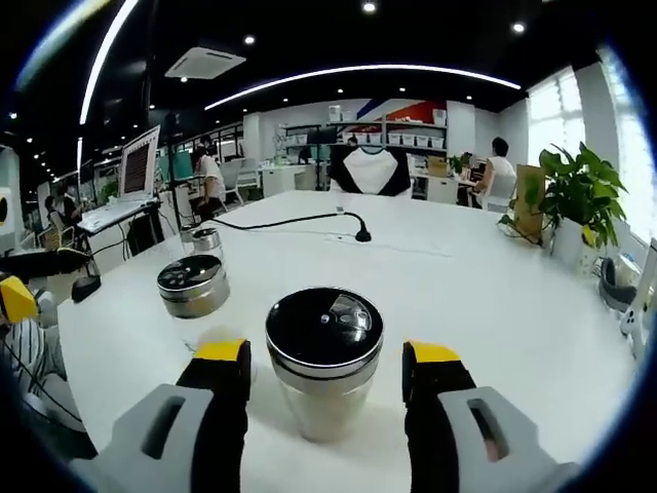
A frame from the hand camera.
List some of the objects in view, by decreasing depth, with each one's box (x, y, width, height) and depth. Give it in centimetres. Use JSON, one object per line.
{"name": "white storage bin", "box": [328, 105, 14, 17], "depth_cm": 450.9}
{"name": "white storage bin", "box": [388, 134, 14, 11], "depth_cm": 421.8}
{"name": "white storage bin", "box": [402, 134, 14, 13], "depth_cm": 410.5}
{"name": "white storage bin", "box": [431, 138, 14, 11], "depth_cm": 387.8}
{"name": "white storage bin", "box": [432, 109, 15, 17], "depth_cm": 364.6}
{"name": "brown cardboard box", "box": [428, 156, 20, 22], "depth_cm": 241.3}
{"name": "black power cable", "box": [211, 212, 161, 30], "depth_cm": 47.6}

